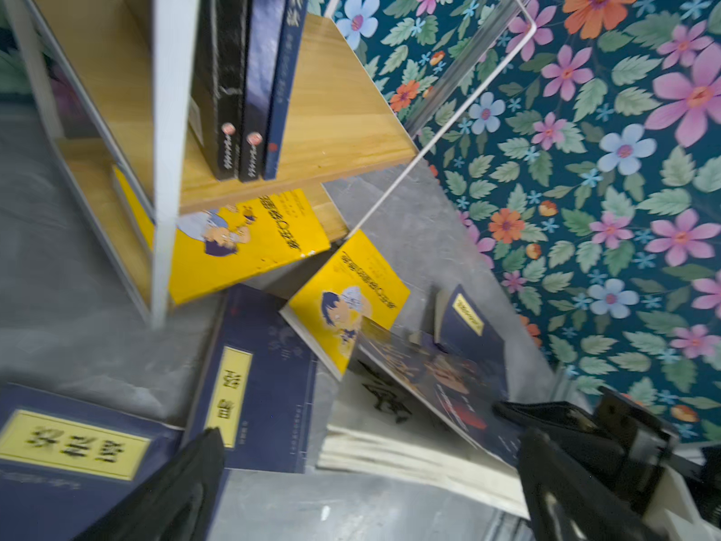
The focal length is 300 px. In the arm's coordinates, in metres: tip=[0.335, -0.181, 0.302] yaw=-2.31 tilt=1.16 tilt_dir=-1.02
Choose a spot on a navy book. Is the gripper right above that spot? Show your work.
Navy book: pixel (256, 386)
Going straight down, the gripper lands at: (208, 487)
Gap right in the image ~ 0.022 m
Gap up in the image ~ 0.087 m
Image right, in the arm's axes = (cos(yaw), sin(yaw)) = (cos(-2.31), sin(-2.31)) = (-0.674, -0.739)
Image up, in the arm's axes = (-sin(yaw), cos(yaw)) = (0.739, -0.674)
Move = gap right * image right + gap up * image up = 0.022 * (-0.674, -0.739) + 0.087 * (0.739, -0.674) = (0.049, -0.075) m
New position = tip + move = (0.335, -0.181) + (0.049, -0.075) = (0.384, -0.256) m
Length of the move = sqrt(0.049**2 + (-0.075)**2) = 0.090 m
Lined up (within 0.02 m)? 0.090 >= 0.02, so no
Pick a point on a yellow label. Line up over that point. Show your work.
Yellow label: pixel (43, 440)
Going straight down, the gripper lands at: (208, 487)
Gap right in the image ~ -0.130 m
Gap up in the image ~ 0.027 m
Image right, in the arm's axes = (cos(yaw), sin(yaw)) = (cos(-2.31), sin(-2.31)) = (-0.674, -0.739)
Image up, in the arm's axes = (-sin(yaw), cos(yaw)) = (0.739, -0.674)
Move = gap right * image right + gap up * image up = -0.130 * (-0.674, -0.739) + 0.027 * (0.739, -0.674) = (0.108, 0.078) m
New position = tip + move = (0.335, -0.181) + (0.108, 0.078) = (0.443, -0.103) m
Length of the move = sqrt(0.108**2 + 0.078**2) = 0.133 m
Lined up before moving (within 0.02 m)? 0.133 >= 0.02, so no
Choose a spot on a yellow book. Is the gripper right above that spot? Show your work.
Yellow book: pixel (355, 288)
Going straight down, the gripper lands at: (208, 487)
Gap right in the image ~ 0.138 m
Gap up in the image ~ 0.241 m
Image right, in the arm's axes = (cos(yaw), sin(yaw)) = (cos(-2.31), sin(-2.31)) = (-0.674, -0.739)
Image up, in the arm's axes = (-sin(yaw), cos(yaw)) = (0.739, -0.674)
Move = gap right * image right + gap up * image up = 0.138 * (-0.674, -0.739) + 0.241 * (0.739, -0.674) = (0.085, -0.264) m
New position = tip + move = (0.335, -0.181) + (0.085, -0.264) = (0.420, -0.445) m
Length of the move = sqrt(0.085**2 + (-0.264)**2) = 0.277 m
Lined up (within 0.02 m)? 0.277 >= 0.02, so no
